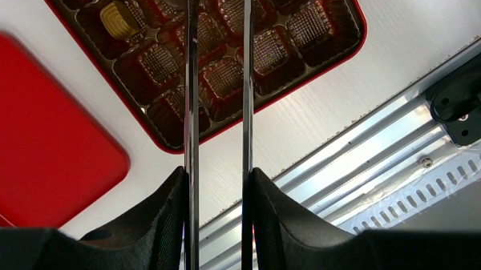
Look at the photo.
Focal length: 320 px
[INFO] the red lid lateral side relative to the gripper: Left
[INFO] the red lid ahead of fingertips along the tool axis: 11.5 centimetres
